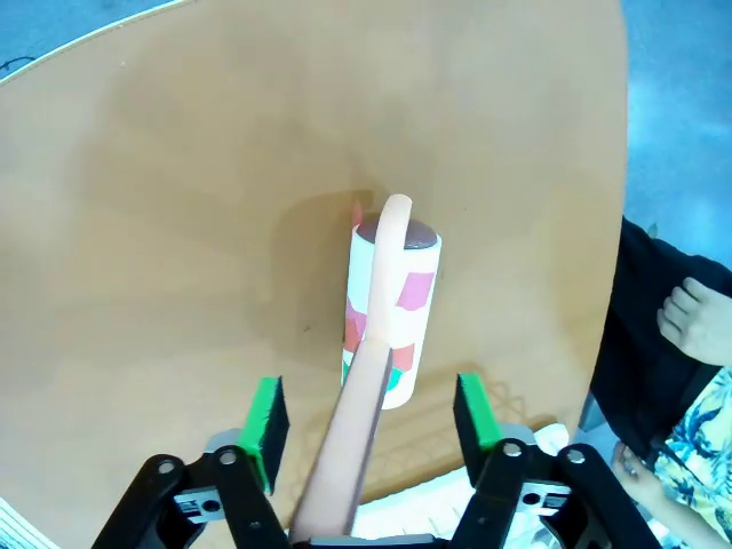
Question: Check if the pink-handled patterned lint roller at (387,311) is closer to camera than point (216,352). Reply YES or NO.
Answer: YES

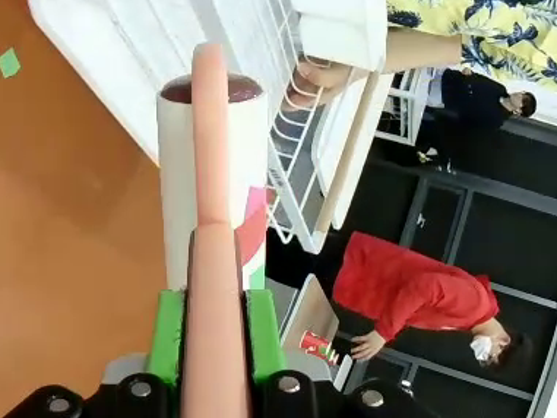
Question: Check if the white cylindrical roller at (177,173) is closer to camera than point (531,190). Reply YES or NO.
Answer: YES

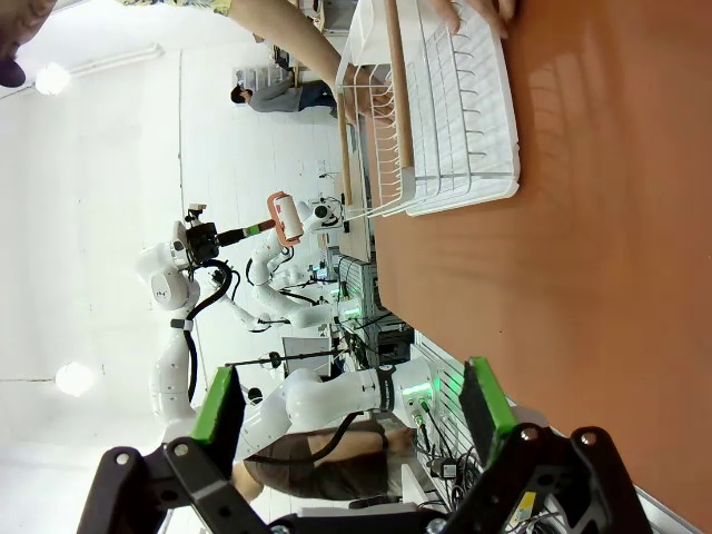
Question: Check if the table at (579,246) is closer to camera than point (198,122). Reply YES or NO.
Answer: YES

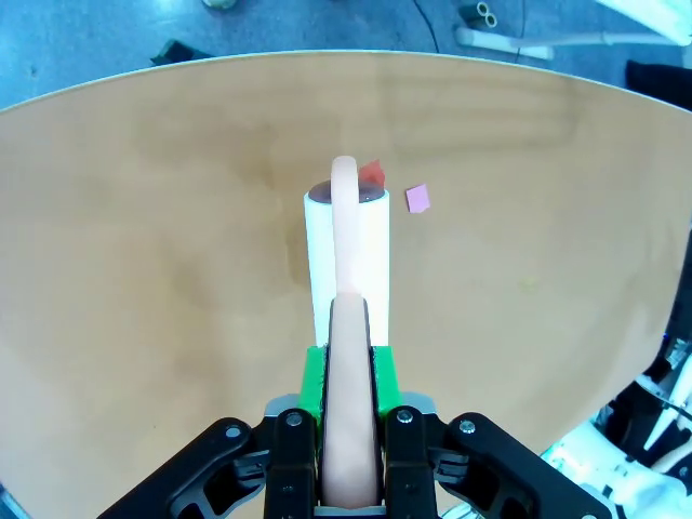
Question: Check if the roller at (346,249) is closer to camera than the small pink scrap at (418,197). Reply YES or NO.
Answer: YES

